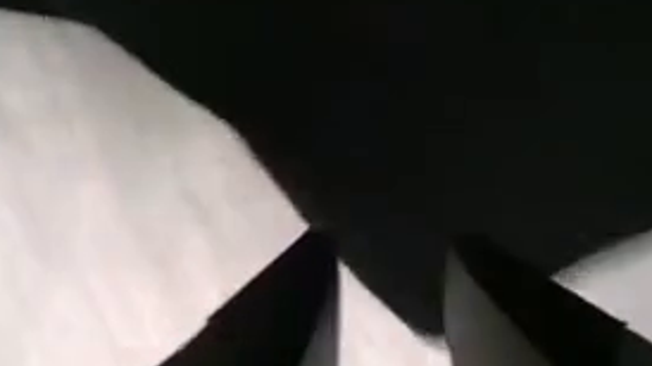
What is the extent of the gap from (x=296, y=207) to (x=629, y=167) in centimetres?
7.0

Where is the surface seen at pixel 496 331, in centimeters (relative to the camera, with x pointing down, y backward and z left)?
(1.6, -8.5, -1.8)

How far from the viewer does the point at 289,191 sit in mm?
155

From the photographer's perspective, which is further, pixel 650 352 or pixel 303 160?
pixel 303 160

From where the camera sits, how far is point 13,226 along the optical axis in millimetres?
148

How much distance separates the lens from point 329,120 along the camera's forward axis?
0.15 metres

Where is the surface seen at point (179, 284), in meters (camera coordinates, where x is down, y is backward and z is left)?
(0.020, -0.158, 0.030)

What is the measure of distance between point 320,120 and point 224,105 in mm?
19

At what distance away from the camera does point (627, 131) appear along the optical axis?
15.8 centimetres

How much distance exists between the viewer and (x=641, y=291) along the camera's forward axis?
17.6 cm

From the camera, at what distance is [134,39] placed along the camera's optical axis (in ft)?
0.45

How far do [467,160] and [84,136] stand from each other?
7.5cm

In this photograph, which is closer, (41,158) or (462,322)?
(462,322)

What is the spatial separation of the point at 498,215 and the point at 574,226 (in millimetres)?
17

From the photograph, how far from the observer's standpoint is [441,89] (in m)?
0.15

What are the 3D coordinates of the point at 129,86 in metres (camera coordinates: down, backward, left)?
(-0.018, -0.141, 0.036)

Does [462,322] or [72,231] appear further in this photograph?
[72,231]

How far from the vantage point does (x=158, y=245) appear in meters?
0.15

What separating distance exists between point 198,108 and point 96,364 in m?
0.06

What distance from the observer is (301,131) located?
150 millimetres

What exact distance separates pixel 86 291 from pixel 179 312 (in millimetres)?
19
